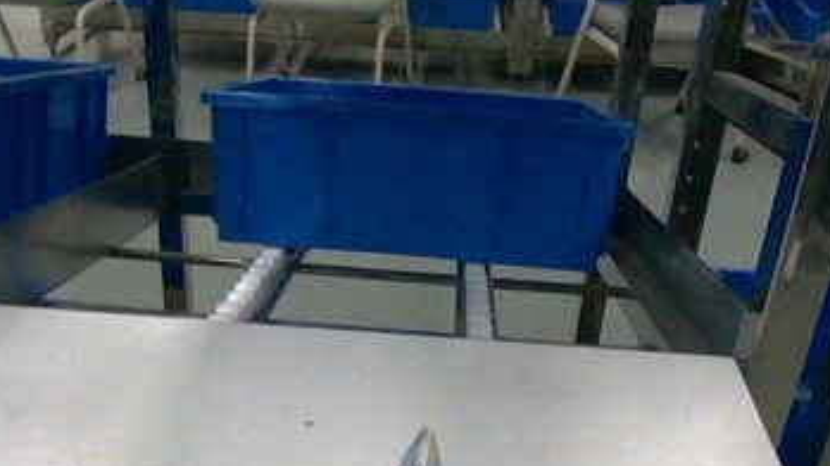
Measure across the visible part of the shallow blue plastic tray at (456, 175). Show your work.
True size ~ 44.4 cm
Edges: (212, 157), (616, 187)
Apparent size = sqrt((616 - 212)**2 + (187 - 157)**2) = 405 px
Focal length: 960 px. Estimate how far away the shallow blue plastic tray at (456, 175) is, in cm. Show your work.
Distance from the camera = focal length * true size / apparent size = 960 * 44.4 / 405 = 105.2 cm
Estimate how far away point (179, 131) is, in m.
1.356
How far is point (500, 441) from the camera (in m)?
0.566
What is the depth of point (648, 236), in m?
1.108
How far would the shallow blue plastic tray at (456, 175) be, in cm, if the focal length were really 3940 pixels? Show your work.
Distance from the camera = focal length * true size / apparent size = 3940 * 44.4 / 405 = 431.9 cm
